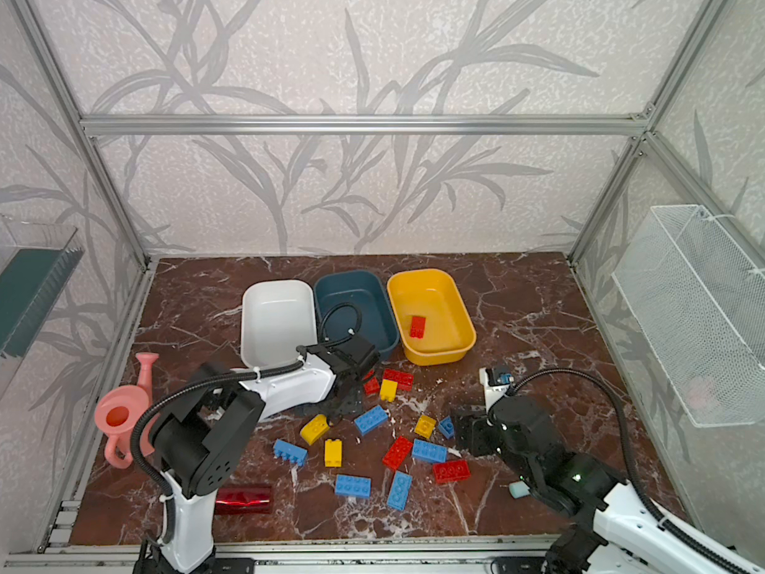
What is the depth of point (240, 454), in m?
0.526
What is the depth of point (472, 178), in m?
1.088
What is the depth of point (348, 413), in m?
0.855
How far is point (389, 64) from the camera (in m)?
0.892
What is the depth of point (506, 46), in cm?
86.5
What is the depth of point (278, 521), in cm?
81.8
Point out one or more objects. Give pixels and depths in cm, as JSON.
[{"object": "yellow lego brick", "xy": [332, 450], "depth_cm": 87.0}, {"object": "white wire basket", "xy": [727, 359], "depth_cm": 77.7}]
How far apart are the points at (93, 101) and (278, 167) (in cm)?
39.6
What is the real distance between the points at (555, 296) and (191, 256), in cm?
96.1
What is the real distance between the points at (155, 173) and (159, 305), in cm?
31.9
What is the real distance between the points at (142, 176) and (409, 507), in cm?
92.4
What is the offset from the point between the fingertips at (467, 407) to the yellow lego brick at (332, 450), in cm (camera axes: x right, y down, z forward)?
-24.6, 9.2, 4.2
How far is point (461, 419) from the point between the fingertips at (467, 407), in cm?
10.0
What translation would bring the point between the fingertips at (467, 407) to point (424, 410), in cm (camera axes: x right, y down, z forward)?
-5.6, 3.5, 12.3
